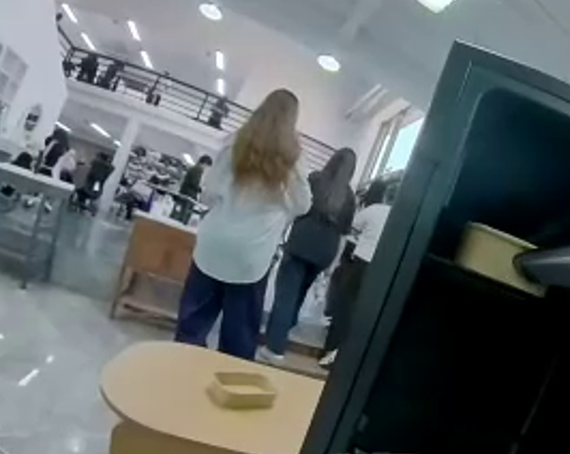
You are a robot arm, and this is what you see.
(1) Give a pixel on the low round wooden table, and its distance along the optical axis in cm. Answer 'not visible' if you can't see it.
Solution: column 211, row 390, 74 cm
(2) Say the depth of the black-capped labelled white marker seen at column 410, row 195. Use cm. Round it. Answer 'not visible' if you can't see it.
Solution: not visible
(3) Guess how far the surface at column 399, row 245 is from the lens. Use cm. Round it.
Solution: It's 22 cm away.
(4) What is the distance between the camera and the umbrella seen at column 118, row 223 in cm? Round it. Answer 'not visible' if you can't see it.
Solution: not visible
